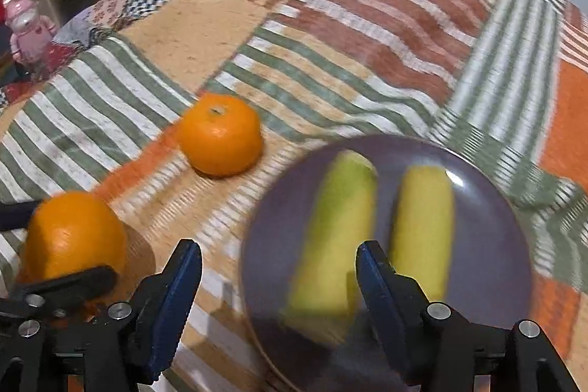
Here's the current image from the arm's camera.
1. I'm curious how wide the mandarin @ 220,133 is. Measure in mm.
I'd say 65 mm.
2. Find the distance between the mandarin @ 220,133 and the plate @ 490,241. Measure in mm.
203 mm
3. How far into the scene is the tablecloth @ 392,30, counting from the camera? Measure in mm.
Maybe 285 mm.
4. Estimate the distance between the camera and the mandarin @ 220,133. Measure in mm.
I'd say 226 mm.
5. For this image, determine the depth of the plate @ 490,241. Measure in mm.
Roughly 180 mm from the viewpoint.
